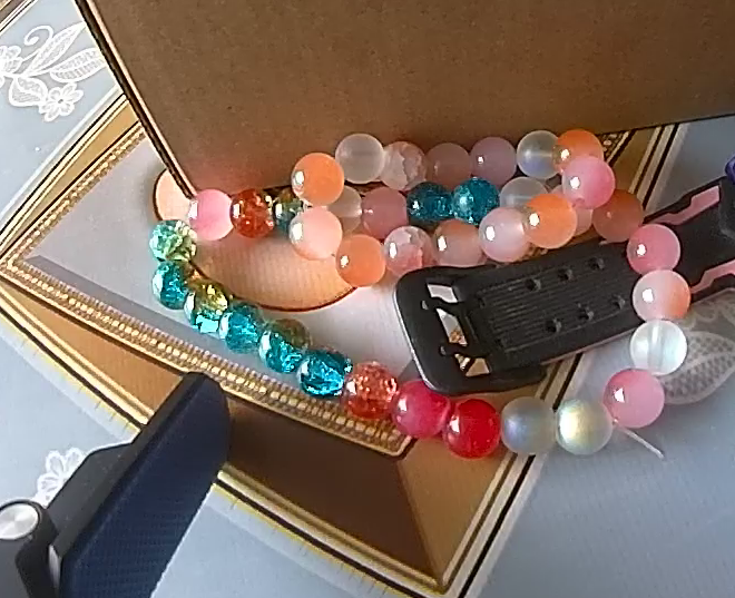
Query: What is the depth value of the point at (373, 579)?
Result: 12.2 cm.
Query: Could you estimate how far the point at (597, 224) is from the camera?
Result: 14.1 cm.
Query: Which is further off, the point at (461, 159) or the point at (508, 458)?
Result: The point at (461, 159).
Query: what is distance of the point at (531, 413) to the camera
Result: 12.9 cm.
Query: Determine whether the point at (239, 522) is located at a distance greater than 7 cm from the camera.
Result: Yes.
